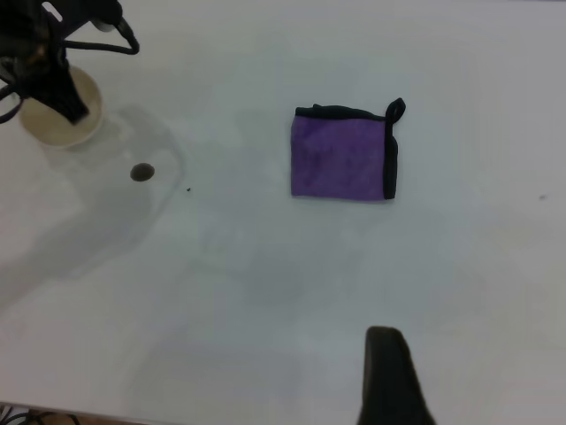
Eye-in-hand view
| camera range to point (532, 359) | 464 millimetres |
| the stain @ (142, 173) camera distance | 604 millimetres |
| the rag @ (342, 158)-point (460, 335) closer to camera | Point (460, 335) |
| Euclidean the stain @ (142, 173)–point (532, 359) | 430 millimetres |
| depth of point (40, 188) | 604 millimetres |
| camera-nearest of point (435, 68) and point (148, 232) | Point (148, 232) |
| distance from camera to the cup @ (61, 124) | 594 millimetres |
